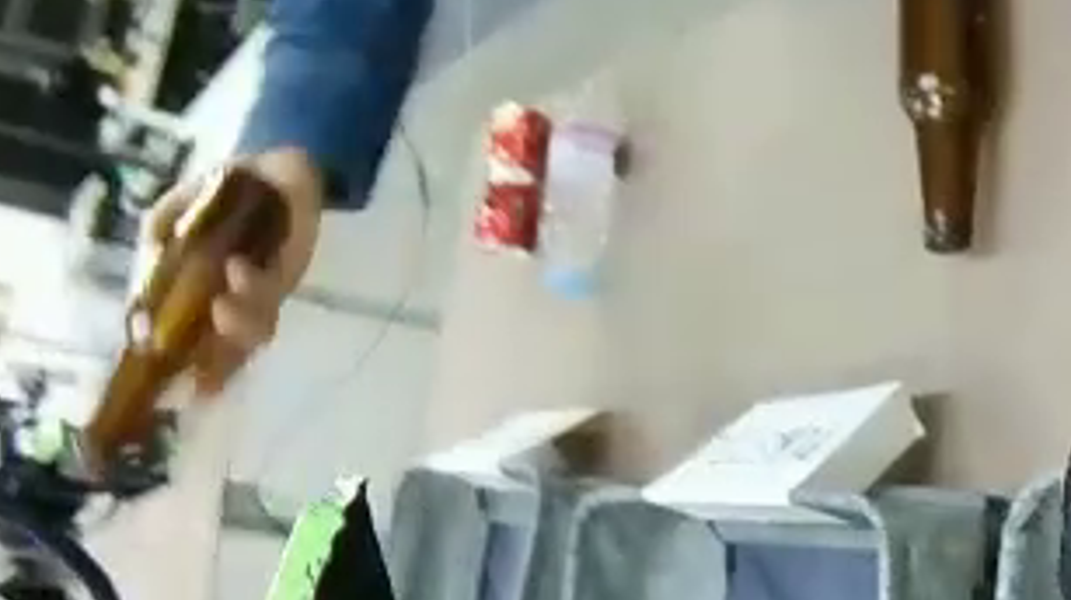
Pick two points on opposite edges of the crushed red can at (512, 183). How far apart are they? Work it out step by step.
Actual size ≈ 12.9 cm
Edges: (504, 250), (522, 105)
Size in the image = √((522 − 504)² + (250 − 105)²) = 146 px
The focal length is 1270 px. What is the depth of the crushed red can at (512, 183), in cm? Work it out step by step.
Distance from the camera = focal length × actual size / size in the image = 1270 × 12.9 / 146 = 112.2 cm
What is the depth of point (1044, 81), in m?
0.657
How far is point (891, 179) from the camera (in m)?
0.742
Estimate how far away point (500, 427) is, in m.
1.016
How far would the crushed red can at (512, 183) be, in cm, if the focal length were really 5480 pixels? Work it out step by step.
Distance from the camera = focal length × actual size / size in the image = 5480 × 12.9 / 146 = 484.2 cm
